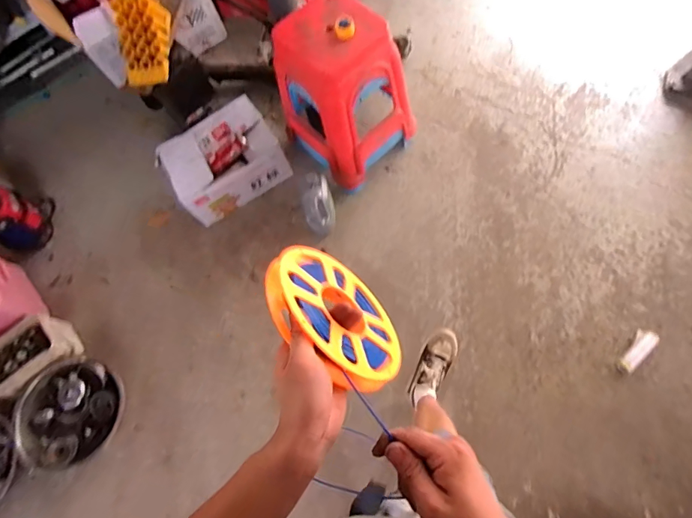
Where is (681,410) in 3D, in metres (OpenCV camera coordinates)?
(1.155, 0.522, 1.351)

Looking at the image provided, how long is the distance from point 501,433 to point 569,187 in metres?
0.991

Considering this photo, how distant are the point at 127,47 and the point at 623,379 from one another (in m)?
2.000

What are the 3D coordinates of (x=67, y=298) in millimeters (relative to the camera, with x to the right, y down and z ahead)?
(-1044, 149, 1683)

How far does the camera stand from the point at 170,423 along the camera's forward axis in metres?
1.513

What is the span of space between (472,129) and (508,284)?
2.261 ft

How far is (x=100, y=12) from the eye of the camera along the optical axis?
1.606m

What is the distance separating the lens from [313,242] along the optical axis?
169.9 cm

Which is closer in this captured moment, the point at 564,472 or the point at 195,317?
the point at 564,472

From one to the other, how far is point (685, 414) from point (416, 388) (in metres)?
0.951

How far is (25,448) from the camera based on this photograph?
1458 mm

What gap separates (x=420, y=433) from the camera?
36.5cm

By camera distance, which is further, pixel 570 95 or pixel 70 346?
pixel 570 95

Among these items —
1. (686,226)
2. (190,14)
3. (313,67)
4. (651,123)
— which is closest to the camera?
(313,67)

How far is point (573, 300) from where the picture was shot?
1475 millimetres

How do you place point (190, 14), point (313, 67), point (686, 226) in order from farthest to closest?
point (190, 14)
point (686, 226)
point (313, 67)

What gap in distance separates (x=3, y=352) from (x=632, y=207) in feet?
7.745

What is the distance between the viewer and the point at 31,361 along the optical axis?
4.895 feet

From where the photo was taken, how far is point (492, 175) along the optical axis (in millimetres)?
1672

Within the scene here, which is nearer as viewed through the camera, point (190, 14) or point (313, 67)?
point (313, 67)

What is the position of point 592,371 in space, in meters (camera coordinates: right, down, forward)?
(0.856, 0.391, 1.387)

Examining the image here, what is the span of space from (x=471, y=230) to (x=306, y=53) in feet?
2.829

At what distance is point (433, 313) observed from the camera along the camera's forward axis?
4.995 ft
